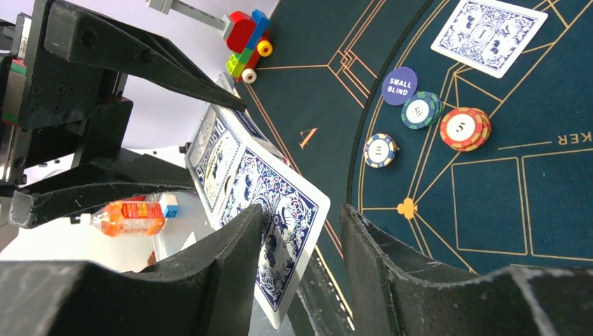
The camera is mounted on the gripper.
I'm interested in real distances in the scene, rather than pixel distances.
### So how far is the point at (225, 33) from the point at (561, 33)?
47.0 cm

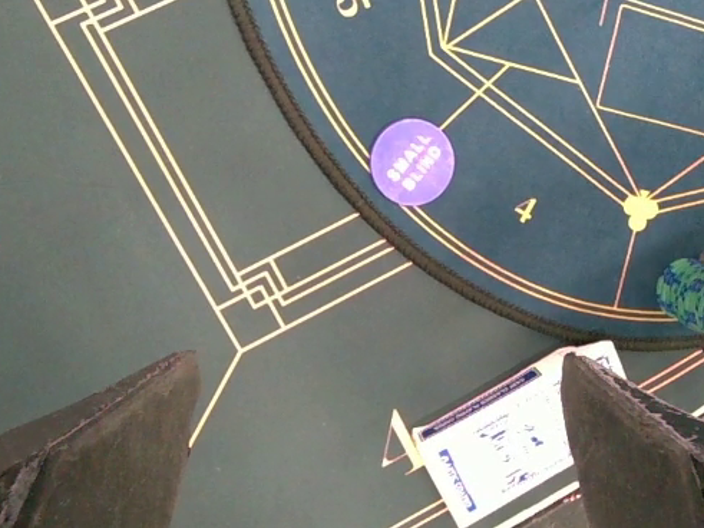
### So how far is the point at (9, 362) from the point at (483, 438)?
26.6 cm

